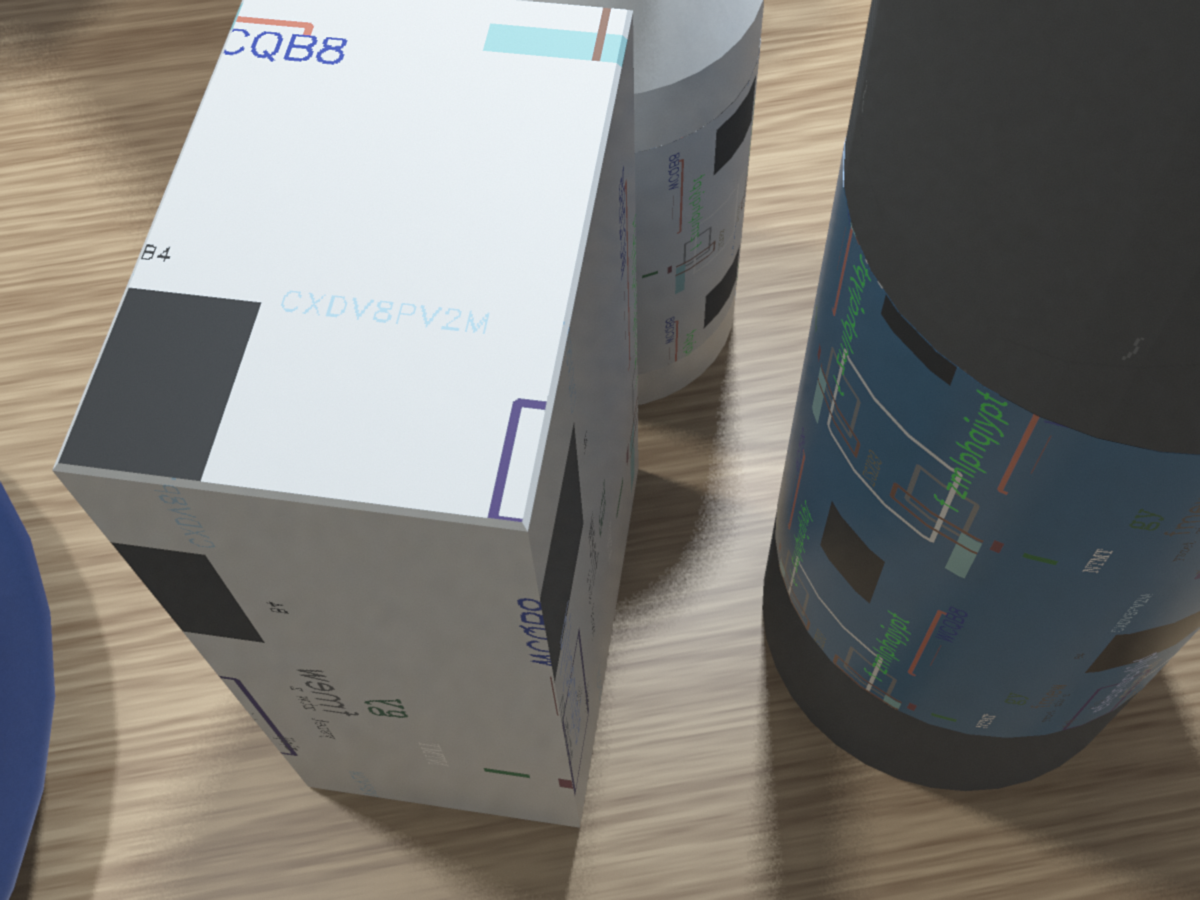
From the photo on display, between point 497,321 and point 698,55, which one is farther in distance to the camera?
point 698,55

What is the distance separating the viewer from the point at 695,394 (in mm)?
356

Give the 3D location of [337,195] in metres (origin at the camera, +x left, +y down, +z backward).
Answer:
(0.038, -0.037, -0.195)

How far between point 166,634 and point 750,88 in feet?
0.62

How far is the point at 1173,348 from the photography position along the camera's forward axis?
0.15 meters

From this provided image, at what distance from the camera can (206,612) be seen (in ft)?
0.70

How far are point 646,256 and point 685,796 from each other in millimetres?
122

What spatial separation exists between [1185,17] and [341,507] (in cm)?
11.0

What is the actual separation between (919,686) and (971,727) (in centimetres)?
1.7

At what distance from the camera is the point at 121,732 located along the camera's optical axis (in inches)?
12.39

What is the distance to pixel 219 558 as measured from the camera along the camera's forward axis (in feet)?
0.63

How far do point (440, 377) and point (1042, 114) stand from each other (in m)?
0.08

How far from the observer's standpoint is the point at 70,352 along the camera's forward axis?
369 mm

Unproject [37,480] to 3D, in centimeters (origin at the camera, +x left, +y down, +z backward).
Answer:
(14.7, 0.8, -34.9)

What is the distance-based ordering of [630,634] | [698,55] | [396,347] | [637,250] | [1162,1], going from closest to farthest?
[1162,1] < [396,347] < [698,55] < [637,250] < [630,634]

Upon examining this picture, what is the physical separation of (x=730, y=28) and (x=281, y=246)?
112 millimetres

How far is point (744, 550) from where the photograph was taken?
1.092ft

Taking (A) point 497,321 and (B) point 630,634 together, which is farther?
(B) point 630,634

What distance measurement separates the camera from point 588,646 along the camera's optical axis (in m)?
0.27

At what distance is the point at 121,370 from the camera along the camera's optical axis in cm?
18.1

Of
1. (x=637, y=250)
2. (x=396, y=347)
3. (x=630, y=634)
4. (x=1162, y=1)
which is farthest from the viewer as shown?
(x=630, y=634)

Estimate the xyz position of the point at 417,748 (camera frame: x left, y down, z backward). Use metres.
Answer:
(0.036, 0.059, -0.264)

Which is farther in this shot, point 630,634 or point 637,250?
point 630,634
